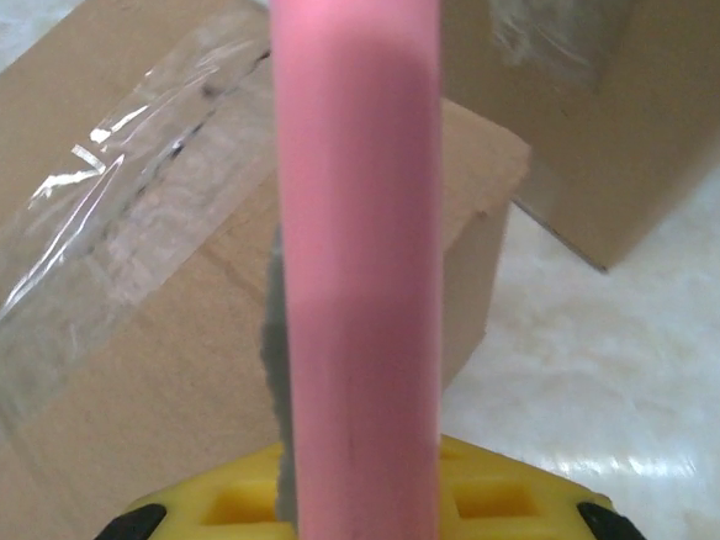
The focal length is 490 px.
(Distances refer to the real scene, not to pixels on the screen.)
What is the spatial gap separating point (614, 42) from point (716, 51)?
2.9 centimetres

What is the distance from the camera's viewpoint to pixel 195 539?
0.194ft

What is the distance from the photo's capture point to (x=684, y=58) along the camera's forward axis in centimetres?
13.4

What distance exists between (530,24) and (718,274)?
17.1 cm

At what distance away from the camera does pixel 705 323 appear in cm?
23.8

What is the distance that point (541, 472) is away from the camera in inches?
2.91

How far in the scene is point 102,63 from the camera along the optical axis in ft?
0.43

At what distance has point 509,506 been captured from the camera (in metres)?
0.07

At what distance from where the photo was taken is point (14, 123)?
0.416 ft

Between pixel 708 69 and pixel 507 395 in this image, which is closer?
pixel 708 69

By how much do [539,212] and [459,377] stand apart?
0.320 ft

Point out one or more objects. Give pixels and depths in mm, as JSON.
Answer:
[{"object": "pink stick", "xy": [358, 252], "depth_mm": 44}]

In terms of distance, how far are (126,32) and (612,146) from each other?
16.7 cm

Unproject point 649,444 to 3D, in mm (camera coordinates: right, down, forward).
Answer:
(136, 82, 224)

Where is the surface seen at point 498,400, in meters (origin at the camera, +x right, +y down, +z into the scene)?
(0.069, 0.065, 0.241)

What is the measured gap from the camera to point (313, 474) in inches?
1.89

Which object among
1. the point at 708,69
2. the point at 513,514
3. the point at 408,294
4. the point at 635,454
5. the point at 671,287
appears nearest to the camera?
the point at 408,294

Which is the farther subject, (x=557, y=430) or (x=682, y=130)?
(x=557, y=430)
